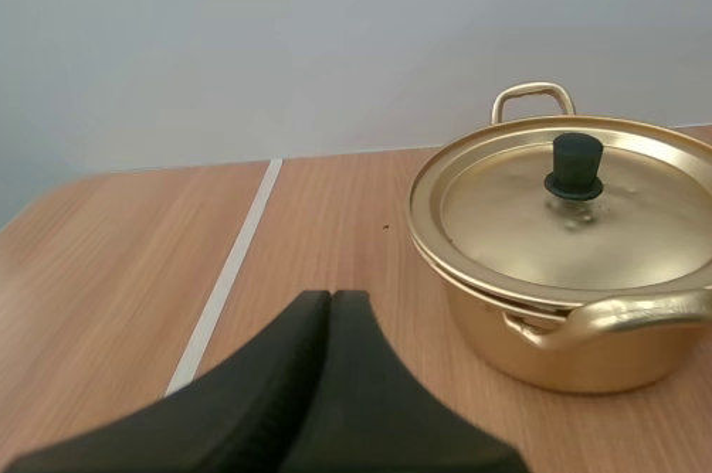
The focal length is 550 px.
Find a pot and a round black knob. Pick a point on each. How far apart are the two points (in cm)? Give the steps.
Pot: at (592, 240), depth ~ 24.0 cm
Round black knob: at (573, 180), depth ~ 26.2 cm
Difference across the image ~ 2.6 cm
Depth difference = 26.2 - 24.0 = 2.2 cm
Straight-line distance = sqrt(difference across the image**2 + depth difference**2) = sqrt(2.6**2 + 2.2**2) = 3.4 cm
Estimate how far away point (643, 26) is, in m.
0.427
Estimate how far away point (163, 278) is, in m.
0.374
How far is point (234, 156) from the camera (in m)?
0.509
